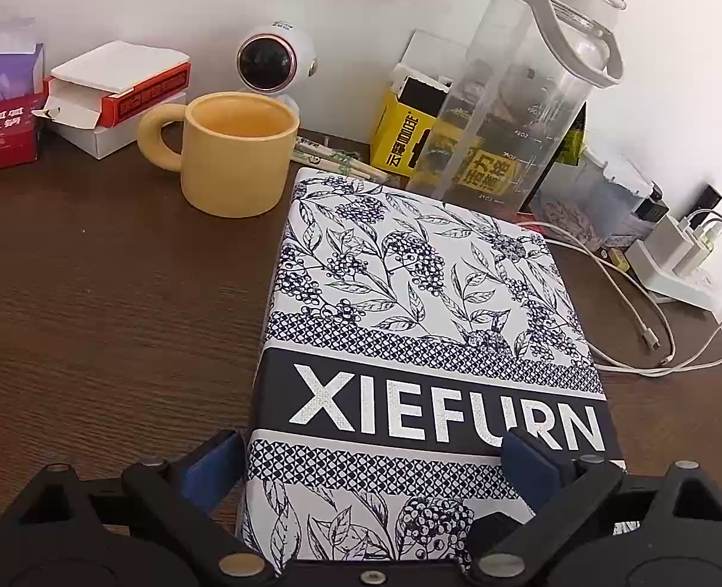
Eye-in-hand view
Where in the image can you see a brown desk? It may not be in the frame, in which case answer 'n/a'.
Answer:
(64, 305)
Estimate the distance between the camera and the box at (420, 305). In centimetres, please. Digits only. It may not be in the frame, in which case answer 'n/a'.
Answer:
17.9
